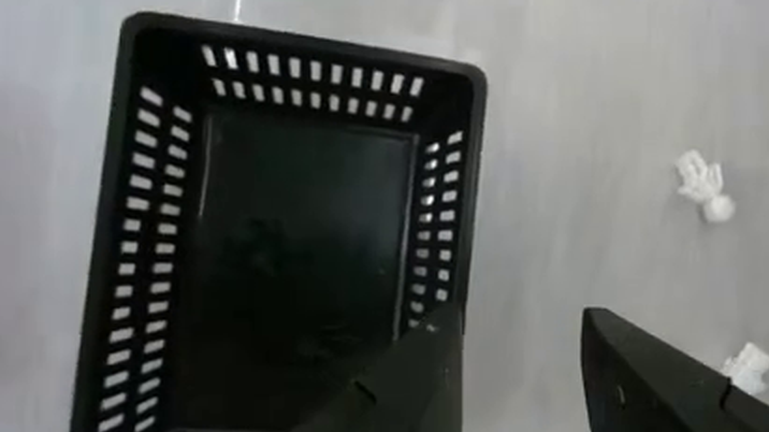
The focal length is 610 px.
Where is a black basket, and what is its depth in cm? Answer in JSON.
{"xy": [287, 202], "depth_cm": 23.5}
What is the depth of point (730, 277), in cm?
28.1
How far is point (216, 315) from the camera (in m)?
0.228
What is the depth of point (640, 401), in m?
0.078
